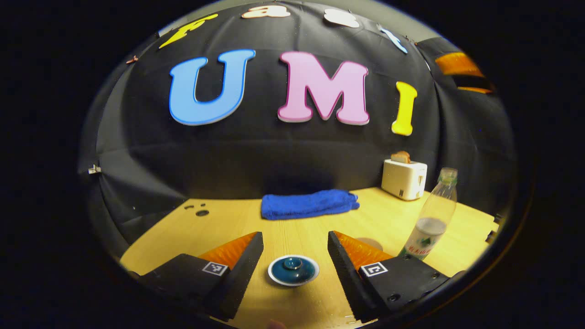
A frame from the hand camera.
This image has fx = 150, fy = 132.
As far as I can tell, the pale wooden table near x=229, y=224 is 0.384 m from the camera.
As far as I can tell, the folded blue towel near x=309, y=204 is 0.480 m from the camera.
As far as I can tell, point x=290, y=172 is 0.522 m from the camera.
